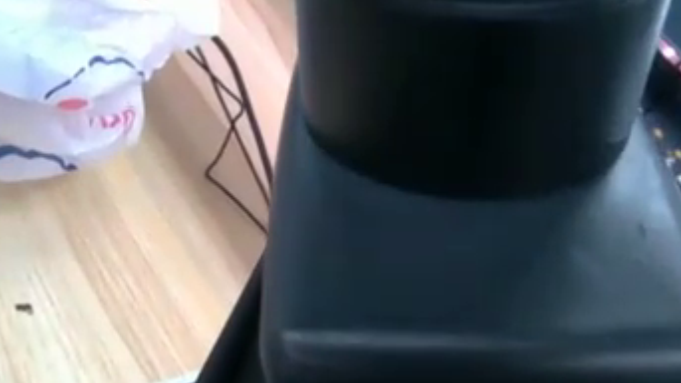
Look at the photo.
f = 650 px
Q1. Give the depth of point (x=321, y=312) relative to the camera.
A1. Looks like 5.1 cm.

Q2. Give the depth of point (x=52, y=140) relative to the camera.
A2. Looks like 23.2 cm.

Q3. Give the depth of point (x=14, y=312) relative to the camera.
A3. Looks like 21.7 cm.

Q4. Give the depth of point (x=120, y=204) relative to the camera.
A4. Looks like 33.0 cm.

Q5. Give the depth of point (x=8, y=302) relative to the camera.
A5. Looks like 21.9 cm.

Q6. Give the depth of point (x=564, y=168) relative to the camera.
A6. Looks like 5.9 cm.

